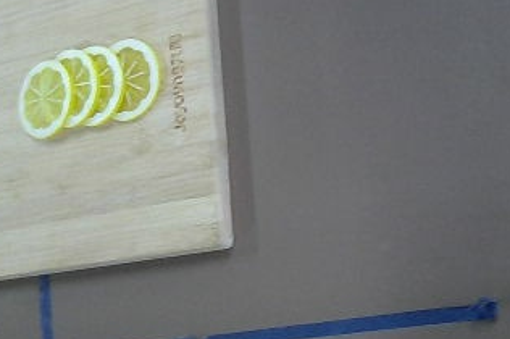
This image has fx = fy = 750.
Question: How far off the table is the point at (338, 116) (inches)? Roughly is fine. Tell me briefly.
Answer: It's 0 inches up.

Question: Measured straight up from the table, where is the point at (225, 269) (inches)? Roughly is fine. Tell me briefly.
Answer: It's 0 inches up.

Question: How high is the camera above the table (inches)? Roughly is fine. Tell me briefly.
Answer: It's 18 inches up.

